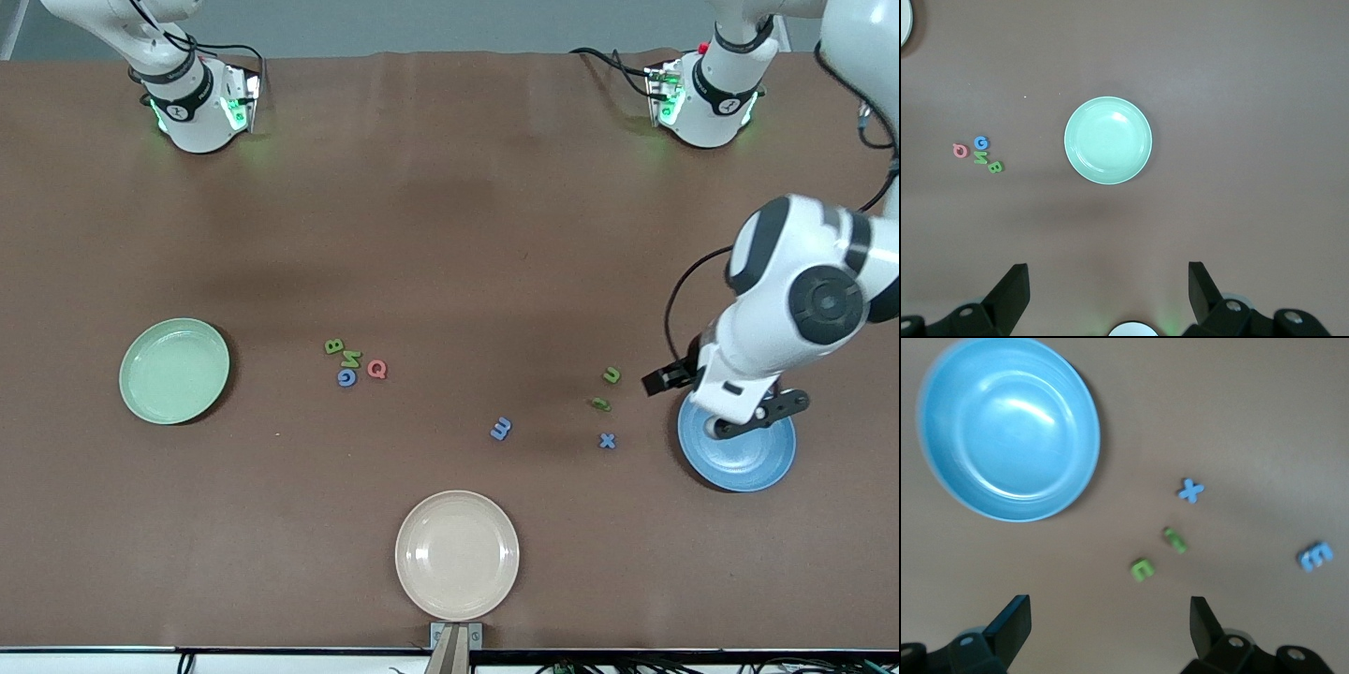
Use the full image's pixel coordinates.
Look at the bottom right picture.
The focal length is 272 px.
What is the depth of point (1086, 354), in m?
0.295
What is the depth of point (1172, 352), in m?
0.292
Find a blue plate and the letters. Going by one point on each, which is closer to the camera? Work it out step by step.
Blue plate: at (1008, 428), depth ≈ 31.1 cm
Letters: at (1140, 570), depth ≈ 35.6 cm
Depths: 31.1 < 35.6
Answer: blue plate
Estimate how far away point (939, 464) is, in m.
0.309
